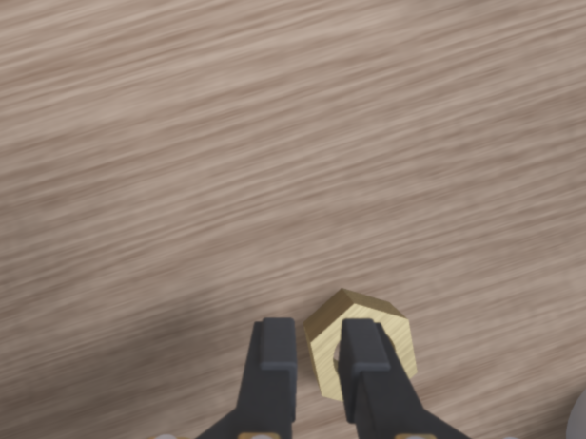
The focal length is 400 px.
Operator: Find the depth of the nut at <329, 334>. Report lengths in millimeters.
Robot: ~152 millimeters
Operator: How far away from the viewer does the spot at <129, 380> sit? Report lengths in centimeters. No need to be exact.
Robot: ~17 centimeters
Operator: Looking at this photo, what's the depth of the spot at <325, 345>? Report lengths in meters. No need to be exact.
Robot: ~0.15 meters
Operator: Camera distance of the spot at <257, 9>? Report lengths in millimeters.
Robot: ~153 millimeters
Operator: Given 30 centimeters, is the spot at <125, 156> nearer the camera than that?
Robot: yep
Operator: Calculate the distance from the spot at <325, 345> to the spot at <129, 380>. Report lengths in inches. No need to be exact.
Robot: ~3 inches
